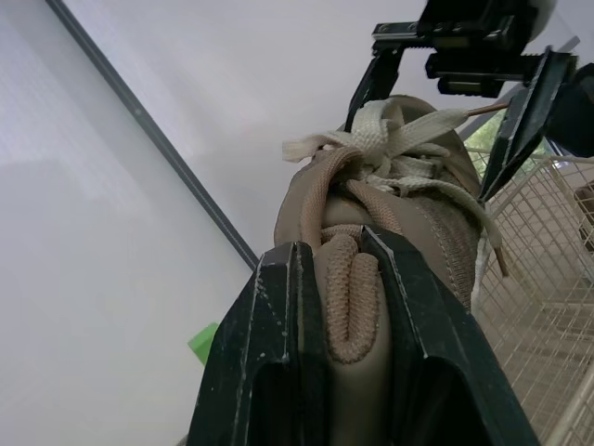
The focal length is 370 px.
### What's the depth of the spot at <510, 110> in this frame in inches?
roughly 6.5 inches

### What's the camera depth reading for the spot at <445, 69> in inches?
roughly 7.6 inches

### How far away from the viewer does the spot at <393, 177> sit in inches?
roughly 5.5 inches

